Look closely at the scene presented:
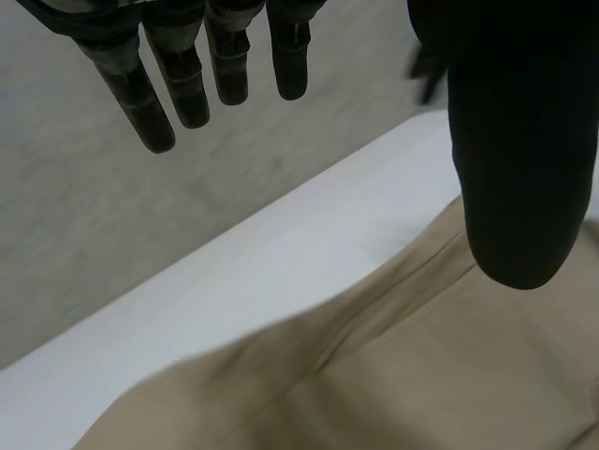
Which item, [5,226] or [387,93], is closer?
[5,226]

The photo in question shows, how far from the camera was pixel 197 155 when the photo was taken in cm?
71.8

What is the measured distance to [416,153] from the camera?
0.717m

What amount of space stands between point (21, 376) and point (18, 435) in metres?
0.156

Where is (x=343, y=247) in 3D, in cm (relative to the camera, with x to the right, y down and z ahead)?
(6.0, 2.7, 51.8)

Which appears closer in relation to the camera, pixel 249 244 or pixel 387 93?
pixel 249 244

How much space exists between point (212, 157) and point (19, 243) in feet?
1.172

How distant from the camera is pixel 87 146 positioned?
622 mm

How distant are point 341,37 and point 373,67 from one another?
11.5 cm

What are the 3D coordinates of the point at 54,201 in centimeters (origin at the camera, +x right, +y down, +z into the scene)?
(-41.1, -4.5, 61.0)

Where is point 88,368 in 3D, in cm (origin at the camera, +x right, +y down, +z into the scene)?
(-29.3, 19.5, 50.4)

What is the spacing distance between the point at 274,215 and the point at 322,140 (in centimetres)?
23.9

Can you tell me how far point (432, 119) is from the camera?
2.931ft

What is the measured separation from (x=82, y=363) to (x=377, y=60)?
2.867 feet

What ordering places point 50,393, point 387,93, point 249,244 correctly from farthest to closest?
point 387,93 → point 249,244 → point 50,393

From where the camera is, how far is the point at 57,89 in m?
0.589

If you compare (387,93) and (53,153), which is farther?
(387,93)

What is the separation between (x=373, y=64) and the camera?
897 millimetres

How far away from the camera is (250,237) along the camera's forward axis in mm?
689

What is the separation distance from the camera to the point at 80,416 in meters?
0.420

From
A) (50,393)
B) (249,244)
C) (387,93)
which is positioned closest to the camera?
(50,393)

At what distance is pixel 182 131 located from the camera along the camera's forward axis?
27.35 inches

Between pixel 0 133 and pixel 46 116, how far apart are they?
0.222ft
